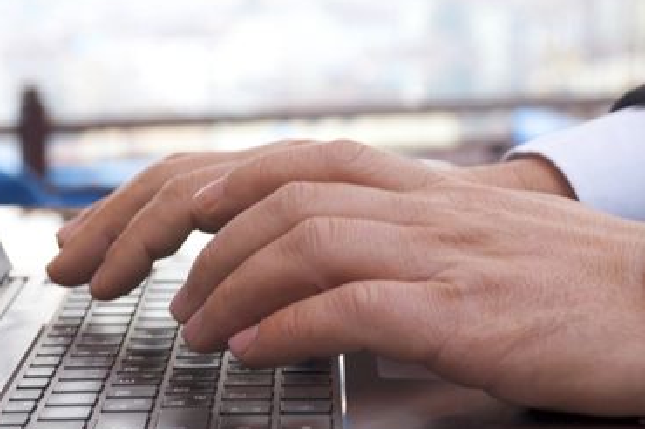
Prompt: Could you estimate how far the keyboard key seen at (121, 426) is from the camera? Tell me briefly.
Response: About 669 mm.

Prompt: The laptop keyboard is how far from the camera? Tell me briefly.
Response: About 721 mm.

